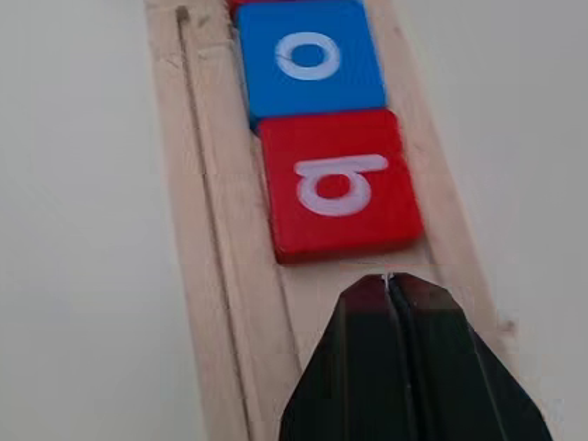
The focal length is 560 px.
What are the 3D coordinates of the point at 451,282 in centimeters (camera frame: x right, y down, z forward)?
(3.3, 1.3, 11.3)

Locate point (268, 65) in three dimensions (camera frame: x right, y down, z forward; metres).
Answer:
(-0.005, -0.033, 0.120)

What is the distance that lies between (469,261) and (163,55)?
0.080 metres

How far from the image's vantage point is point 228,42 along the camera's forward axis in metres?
0.126

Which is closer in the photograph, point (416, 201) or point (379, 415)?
point (379, 415)

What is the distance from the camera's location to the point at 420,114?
126 mm

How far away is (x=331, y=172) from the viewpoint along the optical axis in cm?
11.1

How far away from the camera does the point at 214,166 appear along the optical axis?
0.117 metres

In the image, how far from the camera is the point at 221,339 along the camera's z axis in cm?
10.6

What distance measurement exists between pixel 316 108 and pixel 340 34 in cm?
2.0

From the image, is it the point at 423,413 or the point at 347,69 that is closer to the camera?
the point at 423,413

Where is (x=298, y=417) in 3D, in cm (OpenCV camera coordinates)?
(0.1, 2.3, 6.5)

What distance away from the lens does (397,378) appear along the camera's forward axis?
0.215ft

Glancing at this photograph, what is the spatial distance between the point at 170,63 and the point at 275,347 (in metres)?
0.066

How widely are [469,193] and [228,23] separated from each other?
0.221 ft

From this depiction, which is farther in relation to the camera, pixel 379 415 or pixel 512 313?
pixel 512 313

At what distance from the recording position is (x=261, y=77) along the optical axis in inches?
4.67

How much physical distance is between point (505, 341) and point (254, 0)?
0.092 m

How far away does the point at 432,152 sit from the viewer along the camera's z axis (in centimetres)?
12.3

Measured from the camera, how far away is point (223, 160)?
0.117 meters
